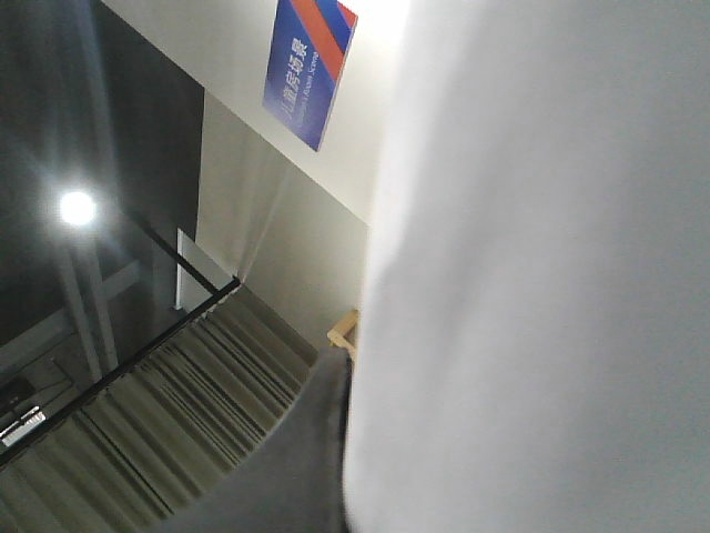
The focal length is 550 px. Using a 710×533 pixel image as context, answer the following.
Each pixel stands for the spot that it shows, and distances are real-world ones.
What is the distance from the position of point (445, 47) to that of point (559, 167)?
2.2cm

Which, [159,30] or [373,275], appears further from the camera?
[159,30]

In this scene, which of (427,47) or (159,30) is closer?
(427,47)

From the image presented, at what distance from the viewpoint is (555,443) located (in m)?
0.063

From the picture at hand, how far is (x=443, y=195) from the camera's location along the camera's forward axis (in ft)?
0.222

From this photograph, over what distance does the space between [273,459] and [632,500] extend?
4.5 cm

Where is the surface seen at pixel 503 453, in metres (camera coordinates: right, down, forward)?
(0.017, 0.024, 0.064)

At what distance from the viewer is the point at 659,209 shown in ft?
0.175

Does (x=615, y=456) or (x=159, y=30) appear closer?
(x=615, y=456)

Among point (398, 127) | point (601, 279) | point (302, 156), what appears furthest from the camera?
point (302, 156)

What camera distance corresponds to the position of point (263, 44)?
1860mm

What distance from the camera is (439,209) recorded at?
0.222ft

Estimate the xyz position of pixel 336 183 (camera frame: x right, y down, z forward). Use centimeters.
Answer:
(-6.0, -23.7, 202.0)

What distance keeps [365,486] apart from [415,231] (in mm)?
35

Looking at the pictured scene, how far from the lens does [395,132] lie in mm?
78

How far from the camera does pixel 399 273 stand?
0.073 meters

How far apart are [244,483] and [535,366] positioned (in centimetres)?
3.9

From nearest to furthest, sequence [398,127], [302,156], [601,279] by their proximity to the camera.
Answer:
[601,279] < [398,127] < [302,156]

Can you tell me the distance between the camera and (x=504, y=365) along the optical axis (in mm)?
63

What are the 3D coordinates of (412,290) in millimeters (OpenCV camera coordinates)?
(8, 6, 72)

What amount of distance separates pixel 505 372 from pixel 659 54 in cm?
3.6

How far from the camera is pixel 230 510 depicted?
0.065 m
